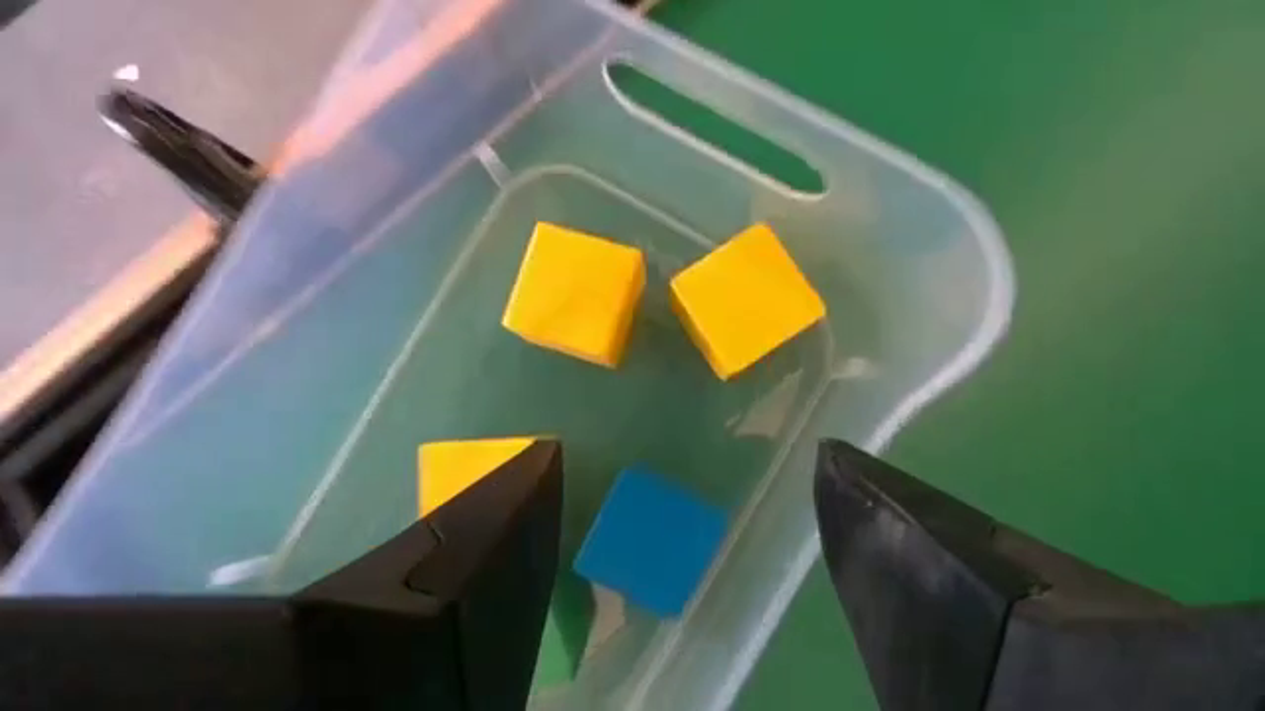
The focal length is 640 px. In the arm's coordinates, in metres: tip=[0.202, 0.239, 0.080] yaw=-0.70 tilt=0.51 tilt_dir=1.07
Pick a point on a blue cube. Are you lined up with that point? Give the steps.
Blue cube: pixel (653, 544)
Where the gripper would land: (702, 466)
Gap right in the picture ≈ -0.011 m
Gap up in the picture ≈ -0.017 m
Picture right, in the arm's axes = (cos(yaw), sin(yaw)) = (cos(-0.70), sin(-0.70)) = (0.765, -0.644)
Picture up, in the arm's axes = (-sin(yaw), cos(yaw)) = (0.644, 0.765)
Move = gap right · picture right + gap up · picture up = -0.011 · (0.765, -0.644) + (-0.017) · (0.644, 0.765) = (-0.019, -0.006) m
Target = tip + move = (0.202, 0.239) + (-0.019, -0.006) = (0.183, 0.233) m
Distance to move = √((-0.019)² + (-0.006)²) = 0.01992 m
Lined up (within 0.02 m)? 0.01992 < 0.02, so yes
